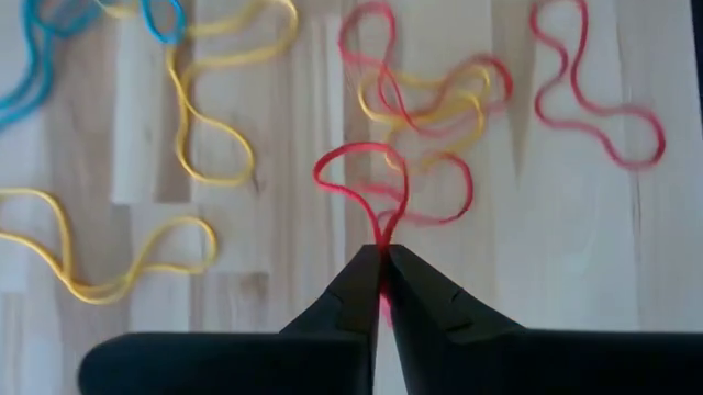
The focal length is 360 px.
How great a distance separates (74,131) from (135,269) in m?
0.087

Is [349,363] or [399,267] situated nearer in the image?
[349,363]

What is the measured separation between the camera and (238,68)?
0.209 m

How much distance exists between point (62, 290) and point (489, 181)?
9.84 inches

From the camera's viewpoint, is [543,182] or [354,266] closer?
[354,266]

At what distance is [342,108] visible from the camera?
0.692 feet

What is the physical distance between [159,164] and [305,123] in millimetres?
87

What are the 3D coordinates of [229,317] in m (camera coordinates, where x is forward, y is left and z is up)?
(0.198, 0.070, -0.066)

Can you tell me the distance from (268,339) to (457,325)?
0.037 meters

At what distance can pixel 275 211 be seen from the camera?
0.204 metres

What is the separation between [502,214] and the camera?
8.33 inches

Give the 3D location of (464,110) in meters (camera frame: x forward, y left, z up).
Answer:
(0.214, -0.067, 0.054)

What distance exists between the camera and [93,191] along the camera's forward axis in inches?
7.83

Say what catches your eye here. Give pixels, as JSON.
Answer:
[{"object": "red rubber band", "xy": [374, 188]}]

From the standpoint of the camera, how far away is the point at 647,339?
0.116ft

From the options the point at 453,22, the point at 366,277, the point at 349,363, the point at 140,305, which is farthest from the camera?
the point at 453,22

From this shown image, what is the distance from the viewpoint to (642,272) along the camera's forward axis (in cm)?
21.4

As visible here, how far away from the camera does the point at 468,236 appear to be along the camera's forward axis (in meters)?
0.209
